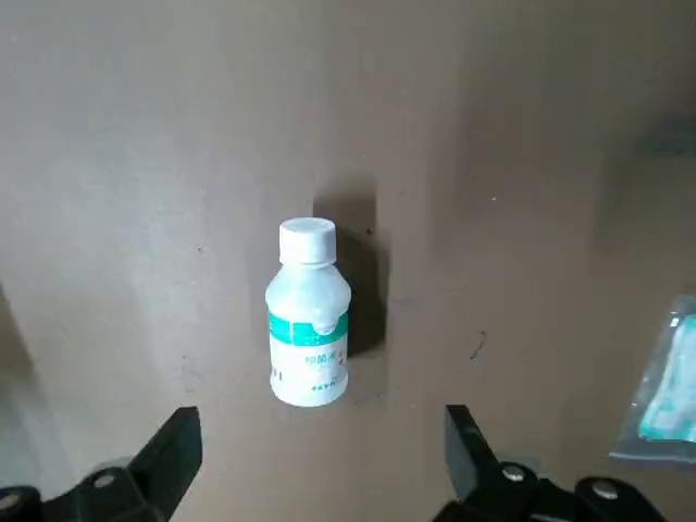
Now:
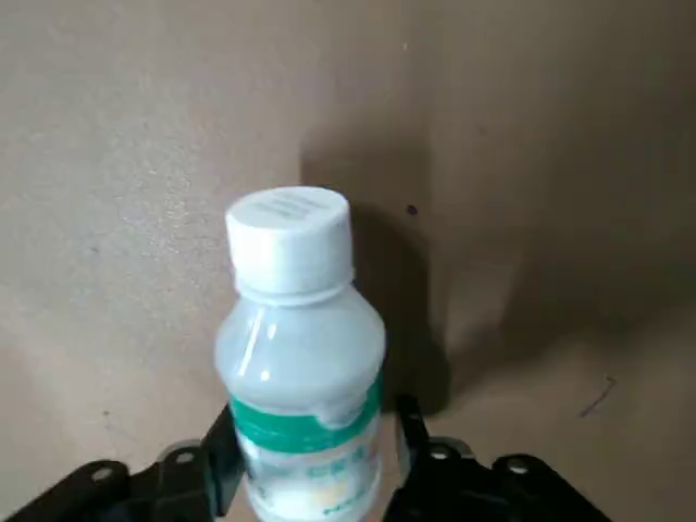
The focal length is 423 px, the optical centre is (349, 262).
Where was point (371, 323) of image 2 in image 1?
[343, 284]
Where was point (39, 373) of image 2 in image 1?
[148, 327]
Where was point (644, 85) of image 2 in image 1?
[471, 176]
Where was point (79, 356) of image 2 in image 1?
[175, 315]
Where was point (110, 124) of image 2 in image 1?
[220, 184]
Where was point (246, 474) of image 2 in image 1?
[275, 370]
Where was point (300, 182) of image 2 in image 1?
[312, 215]
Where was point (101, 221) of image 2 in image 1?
[206, 233]
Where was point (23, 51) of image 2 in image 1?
[186, 151]
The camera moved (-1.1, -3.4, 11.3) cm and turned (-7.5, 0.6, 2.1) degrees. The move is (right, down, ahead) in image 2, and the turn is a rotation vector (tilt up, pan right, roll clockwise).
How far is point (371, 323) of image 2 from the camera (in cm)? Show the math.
Same point in image 1: (343, 284)
Lens distortion: small
Without the rotation = (343, 284) rotated by (7.5, -0.6, -2.1) degrees = (338, 229)
Parallax in y = 229 - 323 = -94 px
Pixels from centre = 229 - 262 = -33 px
Depth = (focal length * move down - pixels from centre * move ahead) / parallax = (423 * (-3.4) - (-33) * 11.3) / (-94) = (-1438.2 - (-372.9)) / (-94) = -1065.3 / (-94) = 11.3 cm
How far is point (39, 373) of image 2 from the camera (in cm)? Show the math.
Same point in image 1: (148, 327)
Lens distortion: small
Without the rotation = (148, 327) rotated by (7.5, -0.6, -2.1) degrees = (147, 279)
Parallax in x = 147 - 39 = 108 px
Pixels from centre = 147 - 349 = -202 px
Depth = (focal length * move right - pixels from centre * move ahead) / parallax = (423 * (-1.1) - (-202) * 11.3) / 108 = (-465.3 - (-2282.6)) / 108 = 1817.3 / 108 = 16.8 cm
